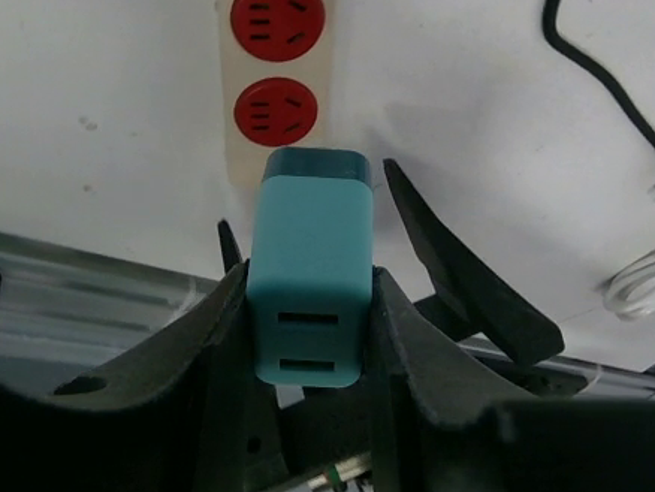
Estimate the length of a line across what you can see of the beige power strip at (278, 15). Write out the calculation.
Real size ~ 4.5 cm
Opposite edges: (219, 15), (332, 15)
Apparent size = 332 - 219 = 113 px
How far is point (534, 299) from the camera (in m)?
0.514
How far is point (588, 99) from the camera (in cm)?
35.3
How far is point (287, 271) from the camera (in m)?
0.121
